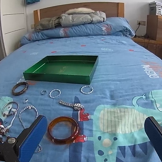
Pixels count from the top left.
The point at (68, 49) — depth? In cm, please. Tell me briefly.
Seen from the camera, the point at (68, 49) lies at a depth of 82.8 centimeters.
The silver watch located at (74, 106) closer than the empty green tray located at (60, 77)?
Yes
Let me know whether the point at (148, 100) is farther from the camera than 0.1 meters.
Yes
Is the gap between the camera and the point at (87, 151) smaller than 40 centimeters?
Yes
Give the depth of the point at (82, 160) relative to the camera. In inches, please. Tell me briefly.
Seen from the camera, the point at (82, 160) lies at a depth of 7.3 inches.
